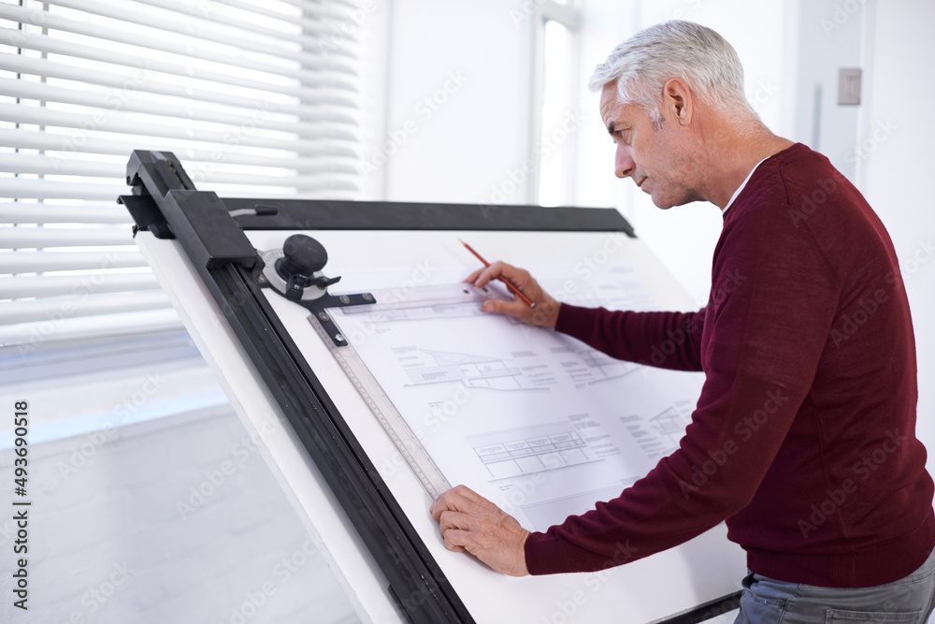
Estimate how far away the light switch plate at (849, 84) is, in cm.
213.9
